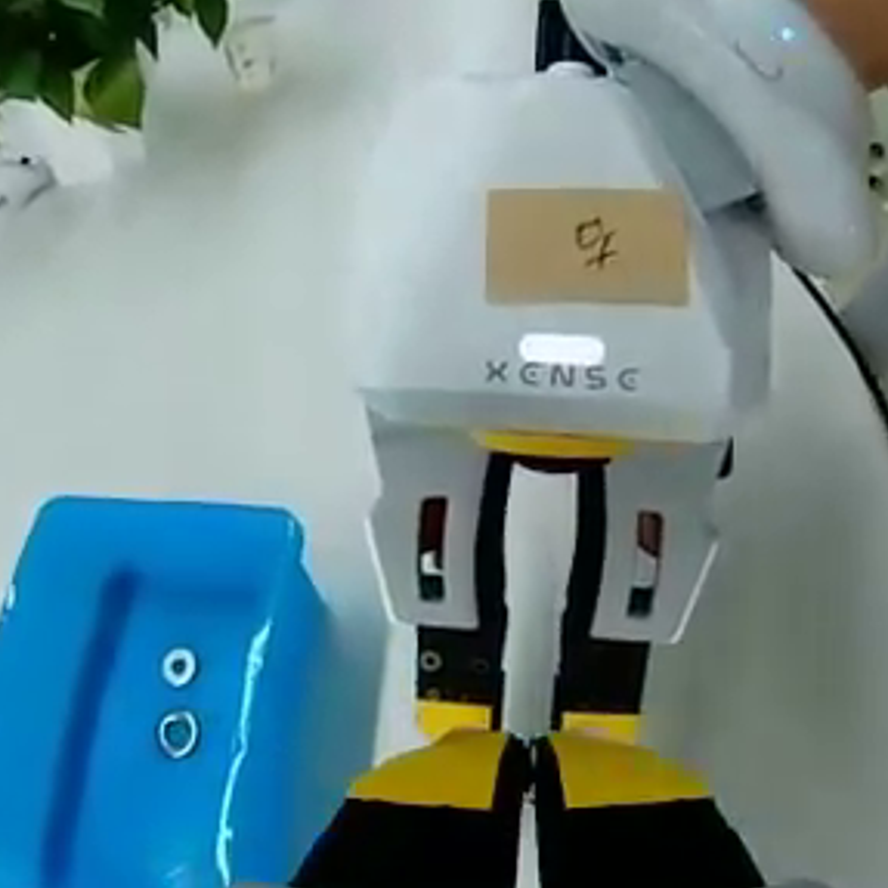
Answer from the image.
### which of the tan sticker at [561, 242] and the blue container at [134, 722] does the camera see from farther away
The blue container.

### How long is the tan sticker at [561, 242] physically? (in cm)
2.6 cm.

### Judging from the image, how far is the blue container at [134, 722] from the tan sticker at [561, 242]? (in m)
0.243 m.

